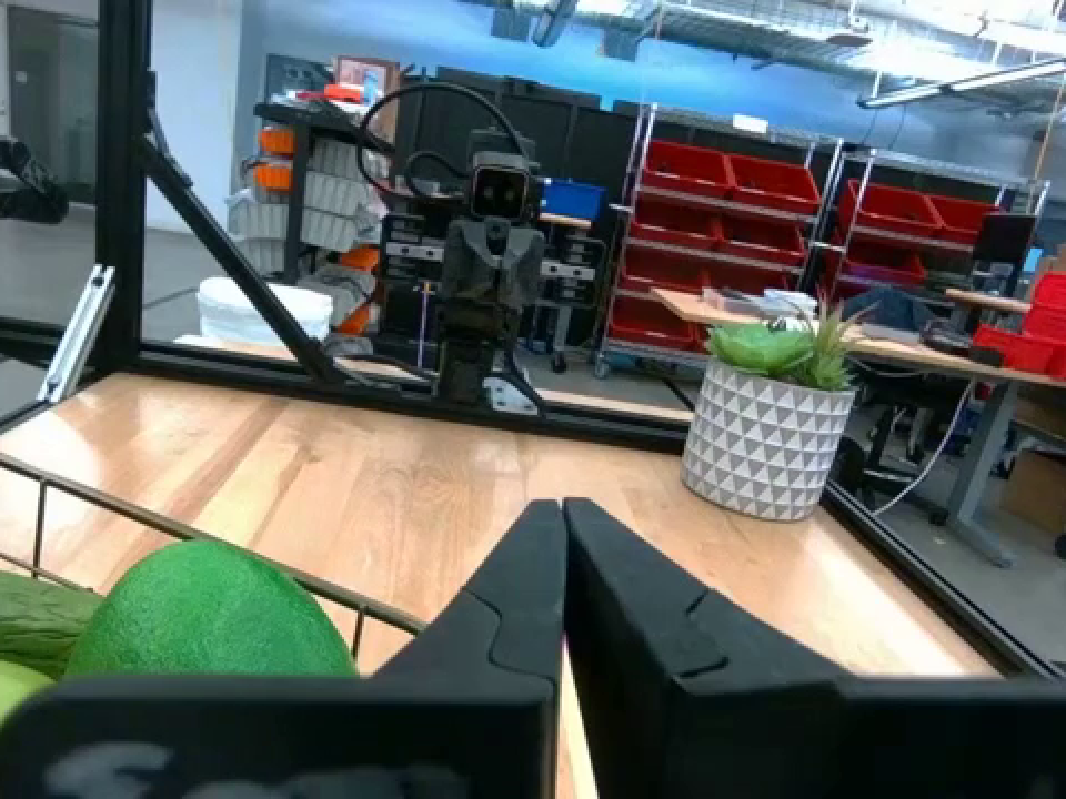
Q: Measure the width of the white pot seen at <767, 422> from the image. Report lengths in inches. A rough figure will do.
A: 5 in
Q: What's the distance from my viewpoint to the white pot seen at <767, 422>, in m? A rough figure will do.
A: 0.62 m
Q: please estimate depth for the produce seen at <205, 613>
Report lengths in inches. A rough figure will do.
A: 7 in
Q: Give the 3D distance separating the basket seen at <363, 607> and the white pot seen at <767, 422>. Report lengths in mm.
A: 499 mm
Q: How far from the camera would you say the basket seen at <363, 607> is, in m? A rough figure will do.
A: 0.21 m
